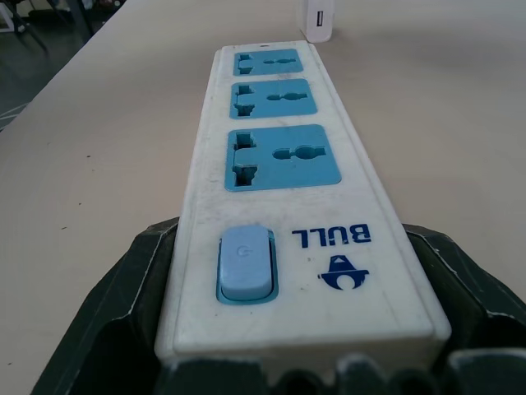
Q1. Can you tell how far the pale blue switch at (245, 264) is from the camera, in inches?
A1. 2.7 inches

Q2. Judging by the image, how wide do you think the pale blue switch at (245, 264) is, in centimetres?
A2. 1.1 centimetres

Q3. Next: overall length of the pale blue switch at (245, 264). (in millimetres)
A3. 17 millimetres

